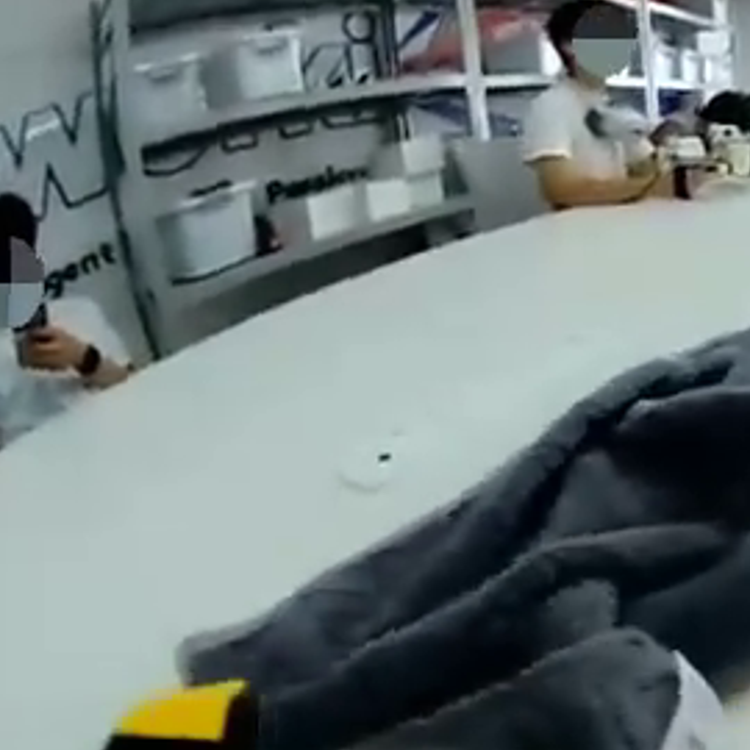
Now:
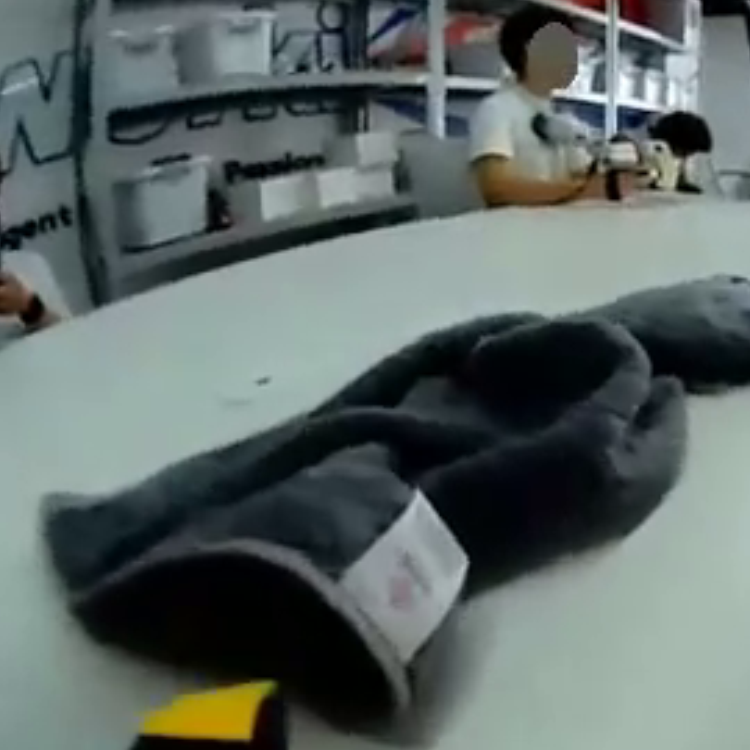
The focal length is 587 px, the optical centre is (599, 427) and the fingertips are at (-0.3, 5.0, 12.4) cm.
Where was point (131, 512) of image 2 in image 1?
[291, 657]
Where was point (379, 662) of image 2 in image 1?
out of view
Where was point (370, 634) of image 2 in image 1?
out of view
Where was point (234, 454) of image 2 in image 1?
[388, 571]
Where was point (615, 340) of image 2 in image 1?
out of view
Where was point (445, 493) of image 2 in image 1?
[676, 627]
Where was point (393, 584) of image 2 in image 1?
out of view
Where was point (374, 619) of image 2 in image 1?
out of view
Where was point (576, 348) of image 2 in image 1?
out of view
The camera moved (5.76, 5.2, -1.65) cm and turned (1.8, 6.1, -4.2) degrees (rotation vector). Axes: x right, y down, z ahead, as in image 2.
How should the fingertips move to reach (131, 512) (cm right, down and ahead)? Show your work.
Same point in image 1: (291, 657)
Lens distortion: too large to triangulate
Estimated depth ≈ 21.6 cm
Right of the camera ≈ -22.8 cm
Down from the camera ≈ 4.1 cm
Offset = (right, down, depth) - fingertips = (-22.8, 4.1, 21.6) - (-0.3, 5.0, 12.4) = (-22.5, -0.9, 9.2) cm
Is that point where the fingertips would close? no
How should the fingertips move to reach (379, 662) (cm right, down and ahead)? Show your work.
Same point in image 1: out of view, so can't triangulate
Estimated depth ≈ 13.7 cm
Right of the camera ≈ -5.8 cm
Down from the camera ≈ 6.1 cm
Offset = (right, down, depth) - fingertips = (-5.8, 6.1, 13.7) - (-0.3, 5.0, 12.4) = (-5.5, 1.1, 1.3) cm
Is that point where the fingertips would close? no
